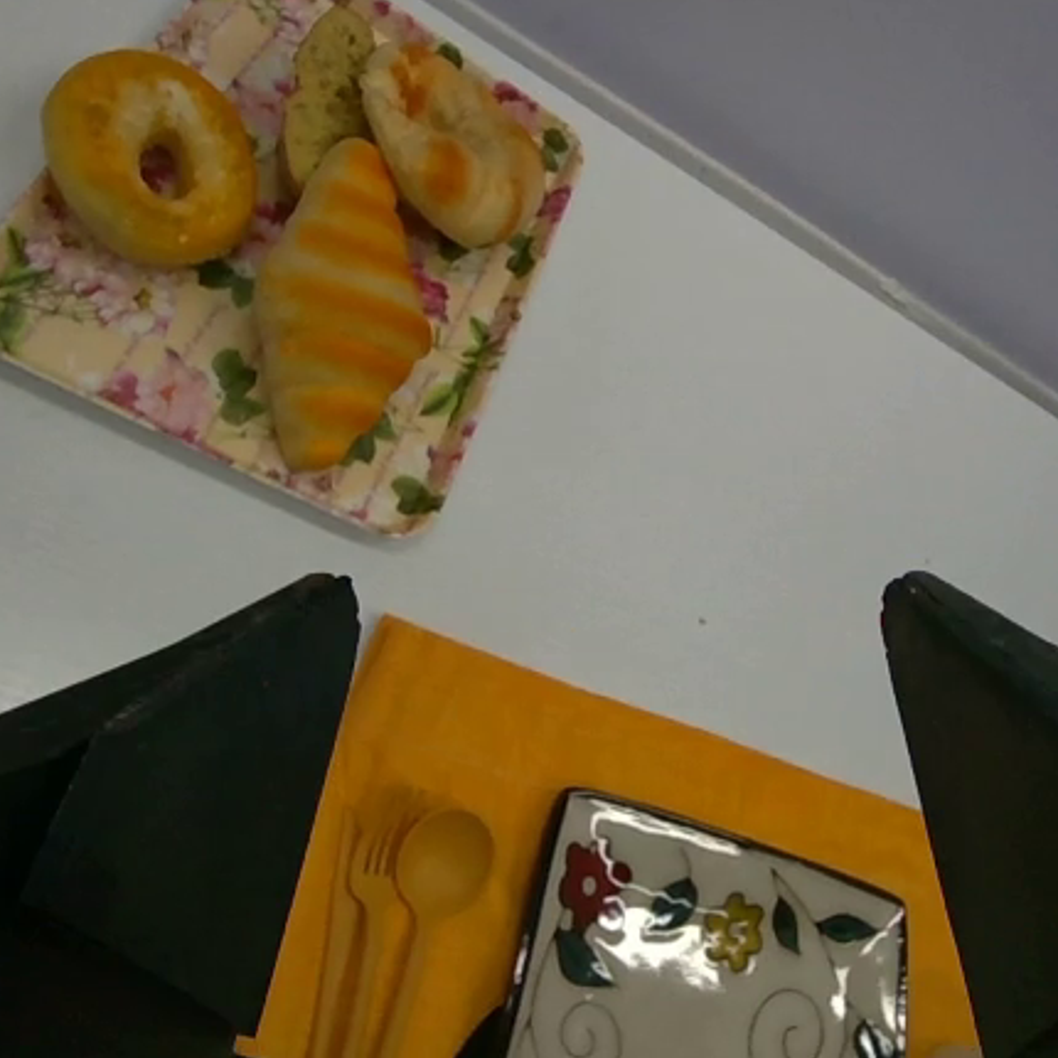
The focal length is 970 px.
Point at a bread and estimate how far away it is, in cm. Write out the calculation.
Location: (340, 316)
Endpoints: (307, 183), (365, 433)
Span in pixels = √((365 - 307)² + (433 - 183)²) = 257 px
Physical span ≈ 11.4 cm
Depth = focal length × physical span / span in pixels = 970 × 11.4 / 257 = 43.0 cm
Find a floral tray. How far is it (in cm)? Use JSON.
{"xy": [153, 345], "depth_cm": 41.6}
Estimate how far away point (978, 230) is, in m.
0.689
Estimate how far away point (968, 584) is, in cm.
65.1
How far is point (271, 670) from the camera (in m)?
0.120
